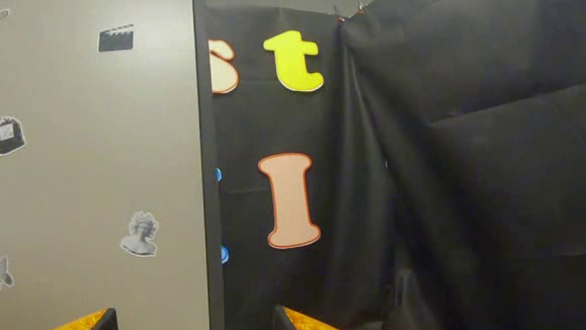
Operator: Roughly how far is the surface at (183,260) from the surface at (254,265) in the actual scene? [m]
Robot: Just about 0.797 m.
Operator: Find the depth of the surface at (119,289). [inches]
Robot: 11.1 in.
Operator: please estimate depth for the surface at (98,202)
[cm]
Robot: It's about 29.2 cm away.
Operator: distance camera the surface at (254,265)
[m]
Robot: Estimated at 1.059 m.
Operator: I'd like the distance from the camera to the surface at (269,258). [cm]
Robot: Approximately 106.0 cm.
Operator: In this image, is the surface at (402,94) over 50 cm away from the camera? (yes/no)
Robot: Yes
